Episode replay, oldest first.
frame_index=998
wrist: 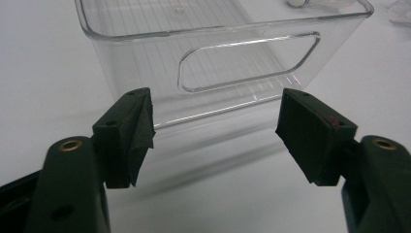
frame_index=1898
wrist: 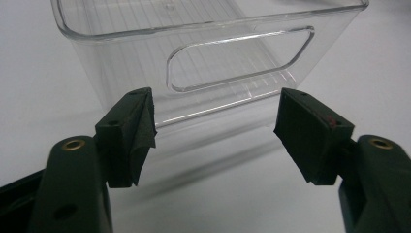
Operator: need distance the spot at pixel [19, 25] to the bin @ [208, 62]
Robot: 6.3 in
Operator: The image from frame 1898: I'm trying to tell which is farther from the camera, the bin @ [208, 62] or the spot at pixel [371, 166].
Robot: the bin @ [208, 62]
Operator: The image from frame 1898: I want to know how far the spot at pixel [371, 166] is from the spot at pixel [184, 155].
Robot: 4.0 in
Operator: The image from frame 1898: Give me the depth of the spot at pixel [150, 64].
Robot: 3.6 in
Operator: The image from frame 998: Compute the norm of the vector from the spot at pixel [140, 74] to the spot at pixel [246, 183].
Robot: 3.8 in
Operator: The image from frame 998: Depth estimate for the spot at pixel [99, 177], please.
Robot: 2.5 in
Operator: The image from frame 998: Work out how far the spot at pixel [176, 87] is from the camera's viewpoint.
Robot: 4.6 in
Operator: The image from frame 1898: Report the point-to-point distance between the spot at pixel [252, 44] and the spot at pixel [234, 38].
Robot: 4.8 in
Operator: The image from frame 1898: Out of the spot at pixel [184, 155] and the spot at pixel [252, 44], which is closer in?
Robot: the spot at pixel [184, 155]
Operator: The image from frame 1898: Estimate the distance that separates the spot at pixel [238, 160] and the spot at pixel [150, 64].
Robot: 3.5 in
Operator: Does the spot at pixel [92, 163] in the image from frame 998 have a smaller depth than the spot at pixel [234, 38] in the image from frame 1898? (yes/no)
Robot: yes
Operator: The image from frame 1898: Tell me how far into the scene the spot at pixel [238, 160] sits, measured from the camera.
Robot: 5.7 in
